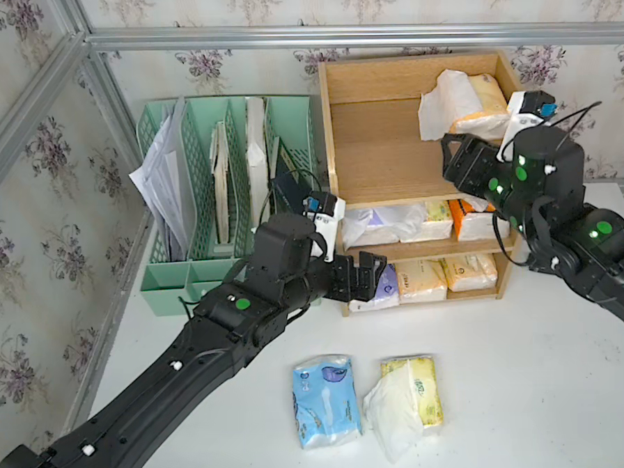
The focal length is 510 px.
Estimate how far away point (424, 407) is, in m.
0.841
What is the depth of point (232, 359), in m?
0.515
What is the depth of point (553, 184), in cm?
50.6
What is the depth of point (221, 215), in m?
1.051
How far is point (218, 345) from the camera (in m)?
0.510
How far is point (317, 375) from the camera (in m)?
0.883
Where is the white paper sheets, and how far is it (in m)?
(174, 207), 0.911 m
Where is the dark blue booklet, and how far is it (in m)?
(292, 196), 1.034 m
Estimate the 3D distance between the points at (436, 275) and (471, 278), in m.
0.067
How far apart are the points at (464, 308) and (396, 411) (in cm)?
26.7
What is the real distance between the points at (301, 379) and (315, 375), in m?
0.025
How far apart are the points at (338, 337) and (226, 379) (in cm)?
50.2
